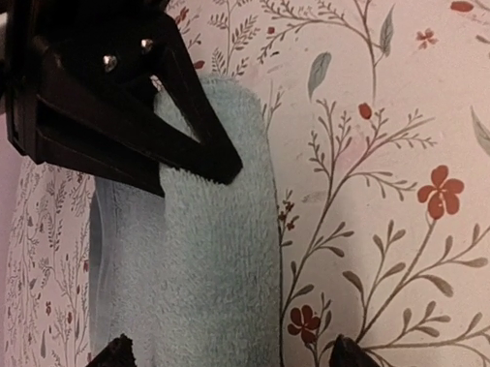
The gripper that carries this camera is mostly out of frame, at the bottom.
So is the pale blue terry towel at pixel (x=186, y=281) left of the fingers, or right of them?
left
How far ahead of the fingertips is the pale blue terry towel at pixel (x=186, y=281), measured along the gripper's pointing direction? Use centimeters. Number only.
2.1
